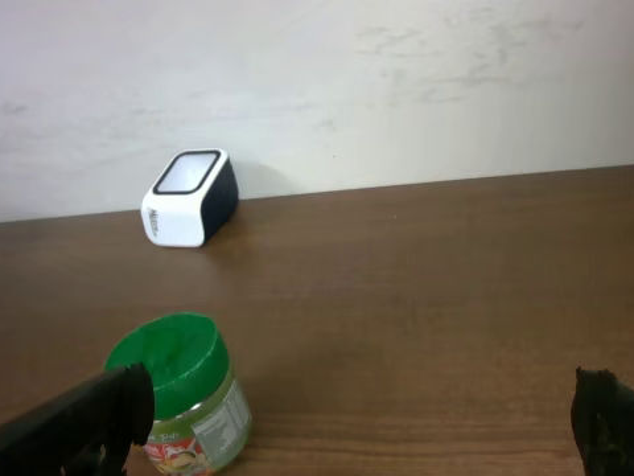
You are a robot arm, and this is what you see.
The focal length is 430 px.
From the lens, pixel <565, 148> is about 556 mm away.
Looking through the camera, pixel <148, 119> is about 626 mm away.
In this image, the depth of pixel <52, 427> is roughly 72 mm.
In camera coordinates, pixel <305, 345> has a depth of 361 mm.
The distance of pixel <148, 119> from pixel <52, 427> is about 620 mm.
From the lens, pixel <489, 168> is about 586 mm away.
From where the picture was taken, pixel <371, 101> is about 565 mm away.
